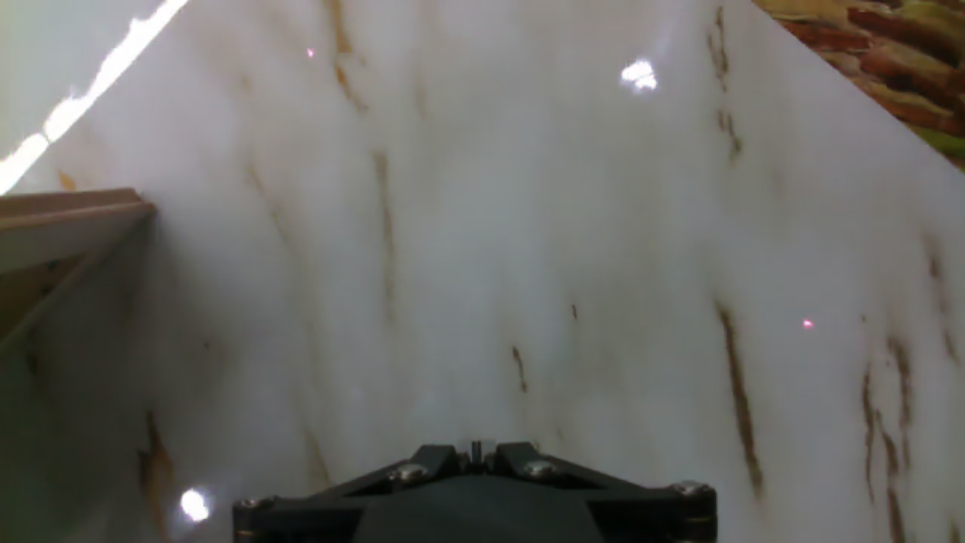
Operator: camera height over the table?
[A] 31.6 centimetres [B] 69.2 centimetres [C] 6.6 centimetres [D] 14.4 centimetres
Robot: [A]
